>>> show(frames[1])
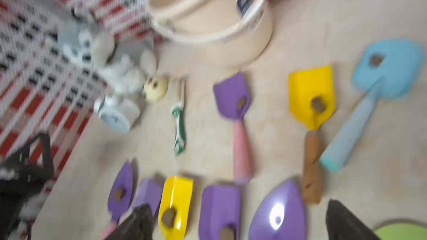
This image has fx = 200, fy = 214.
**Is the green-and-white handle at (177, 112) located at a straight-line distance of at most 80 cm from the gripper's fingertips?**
Yes.

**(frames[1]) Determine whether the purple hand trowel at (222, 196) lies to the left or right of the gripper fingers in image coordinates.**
Left.

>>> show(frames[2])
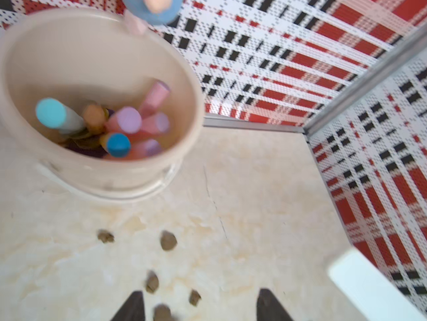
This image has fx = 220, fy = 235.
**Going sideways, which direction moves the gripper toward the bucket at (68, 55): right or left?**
Left.

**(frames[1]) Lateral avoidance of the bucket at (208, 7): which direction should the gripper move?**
Right.

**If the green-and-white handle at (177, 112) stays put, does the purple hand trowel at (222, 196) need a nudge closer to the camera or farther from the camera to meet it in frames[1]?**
Farther.

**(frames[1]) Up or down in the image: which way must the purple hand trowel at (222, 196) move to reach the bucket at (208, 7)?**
Up.

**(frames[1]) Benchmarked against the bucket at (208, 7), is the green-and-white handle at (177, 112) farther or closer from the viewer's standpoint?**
Farther.

